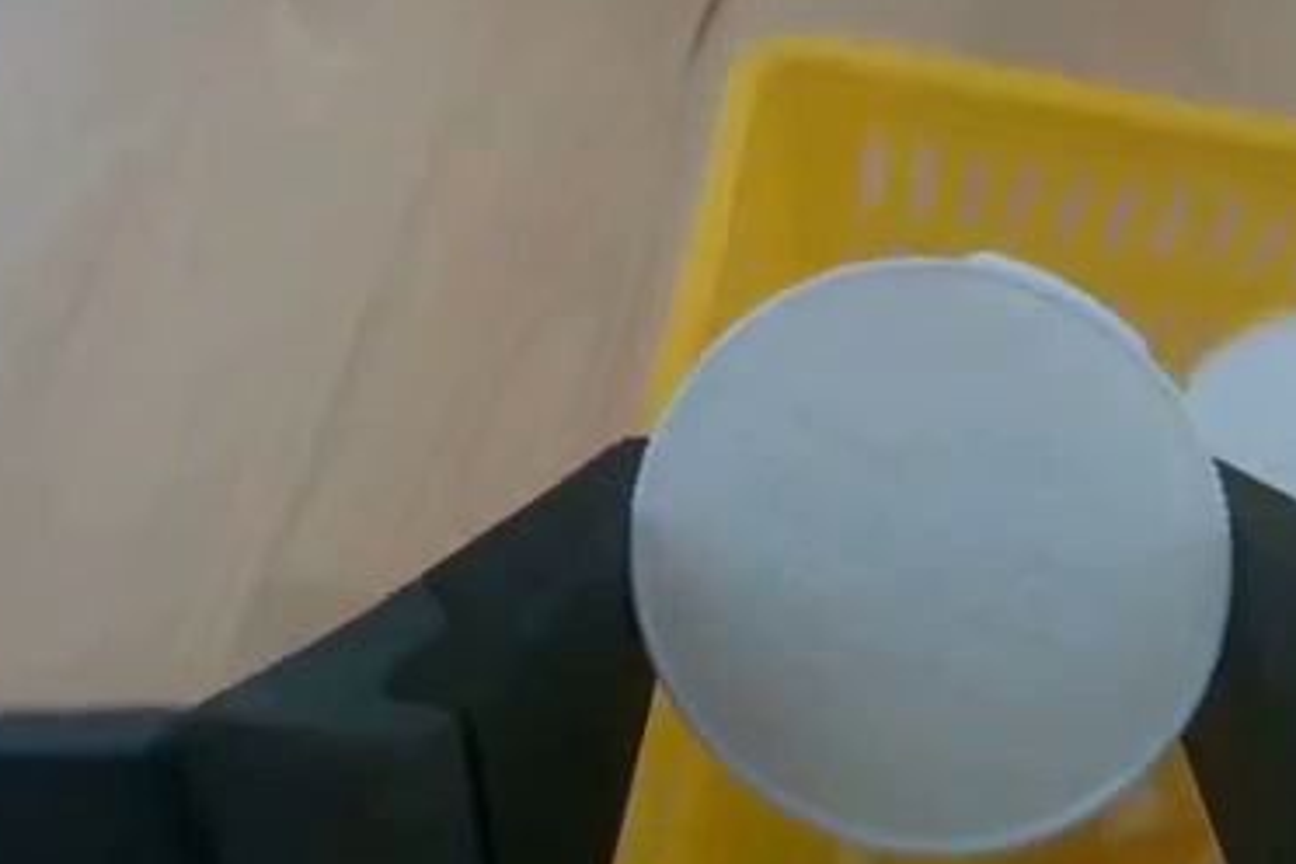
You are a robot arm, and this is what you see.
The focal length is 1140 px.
Would tapping the white cap located at 935,545 from the left move it closer to the middle of the image?

no

Would the test x < width / 2 evaluate to true for the white cap located at 935,545?

no

To slide the basket located at 1221,214 to the horizontal centre of the photo, which way should it move, left or right?

left

